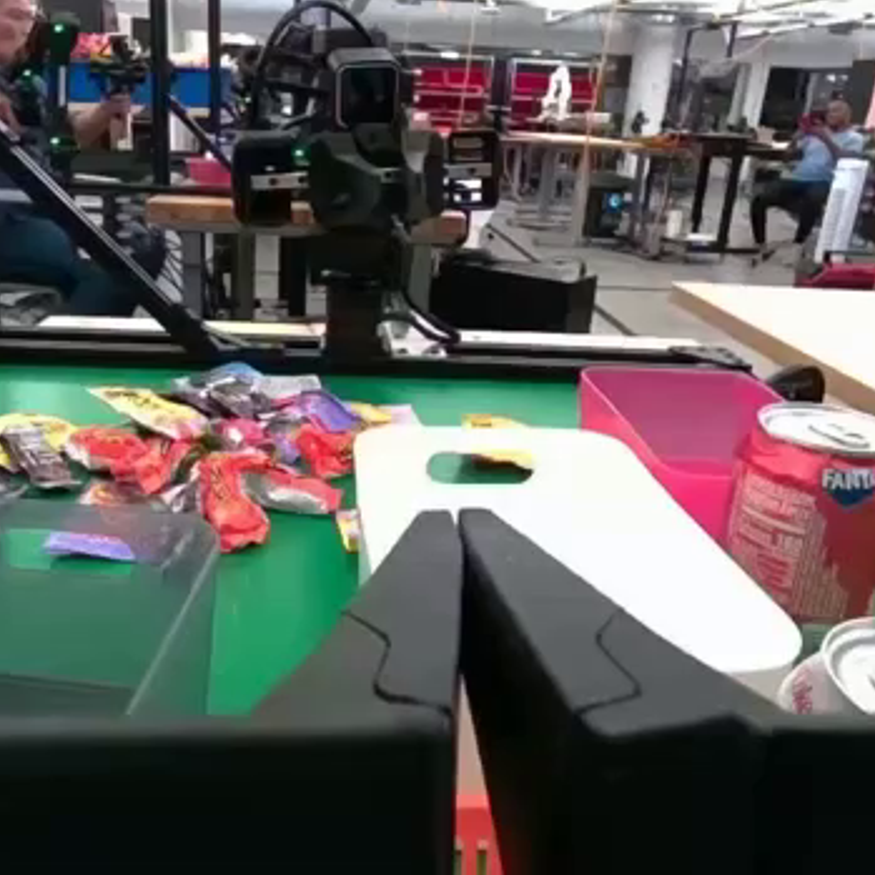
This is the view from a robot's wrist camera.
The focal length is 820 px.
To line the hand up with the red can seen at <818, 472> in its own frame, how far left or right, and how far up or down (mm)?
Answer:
right 161 mm / down 70 mm
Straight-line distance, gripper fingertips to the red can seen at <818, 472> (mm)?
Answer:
~257 mm
